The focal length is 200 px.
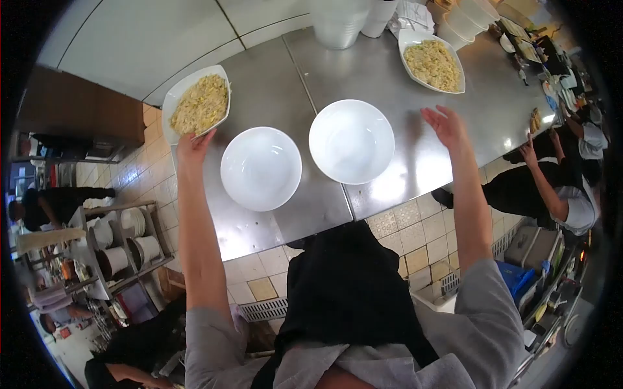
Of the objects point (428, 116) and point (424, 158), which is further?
point (424, 158)

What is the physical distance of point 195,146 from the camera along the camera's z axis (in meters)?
0.425

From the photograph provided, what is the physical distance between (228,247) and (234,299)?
3.791 feet

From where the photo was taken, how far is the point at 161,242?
1.311 meters

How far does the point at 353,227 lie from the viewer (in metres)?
0.831

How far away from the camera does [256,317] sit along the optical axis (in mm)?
1385

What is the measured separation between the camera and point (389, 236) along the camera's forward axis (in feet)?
4.314

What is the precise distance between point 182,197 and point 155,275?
5.937 ft

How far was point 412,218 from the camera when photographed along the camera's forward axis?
4.215ft

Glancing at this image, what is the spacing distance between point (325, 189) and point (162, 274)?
1857 mm

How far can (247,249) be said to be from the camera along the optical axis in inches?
20.46

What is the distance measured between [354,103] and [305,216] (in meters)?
0.299

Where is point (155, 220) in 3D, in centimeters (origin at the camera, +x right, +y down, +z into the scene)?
(-133.2, 22.7, 131.3)

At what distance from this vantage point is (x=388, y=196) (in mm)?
1059

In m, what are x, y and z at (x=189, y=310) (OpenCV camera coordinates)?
(-0.183, 0.175, 0.222)

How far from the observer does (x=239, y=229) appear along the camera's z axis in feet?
1.704

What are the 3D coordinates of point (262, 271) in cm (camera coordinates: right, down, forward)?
(-35.7, 55.7, 134.3)

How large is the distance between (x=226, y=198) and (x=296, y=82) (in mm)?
377

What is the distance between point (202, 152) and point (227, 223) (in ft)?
0.692
